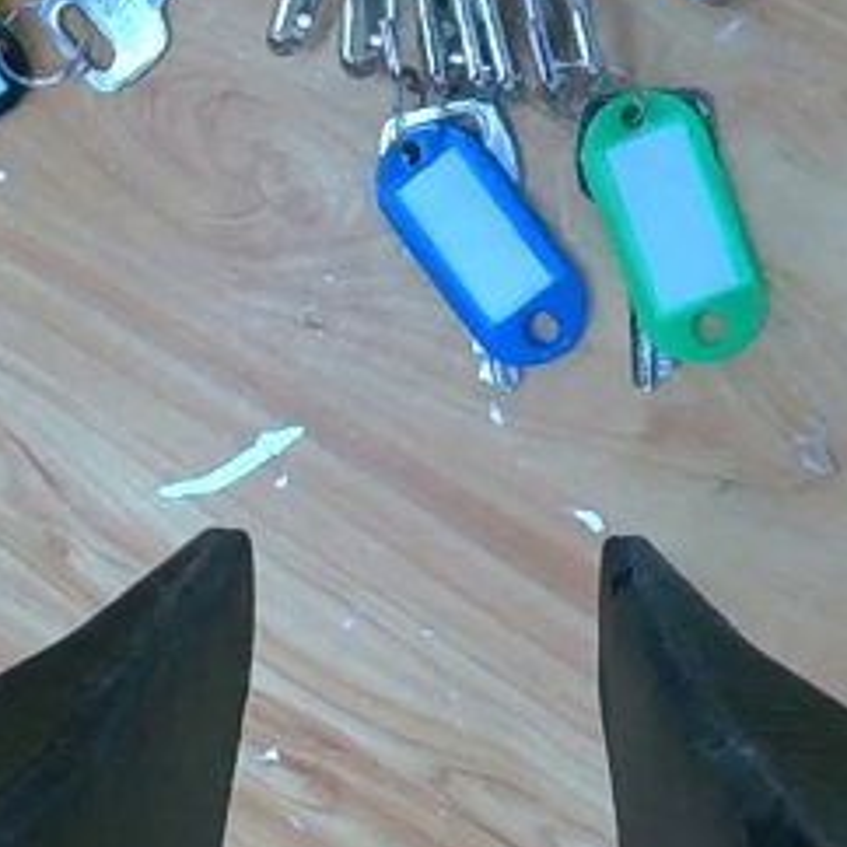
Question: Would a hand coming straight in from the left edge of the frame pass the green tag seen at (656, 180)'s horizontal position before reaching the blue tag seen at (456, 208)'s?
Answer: No

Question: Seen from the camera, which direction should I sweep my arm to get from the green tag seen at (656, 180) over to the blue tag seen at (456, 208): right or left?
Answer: Left

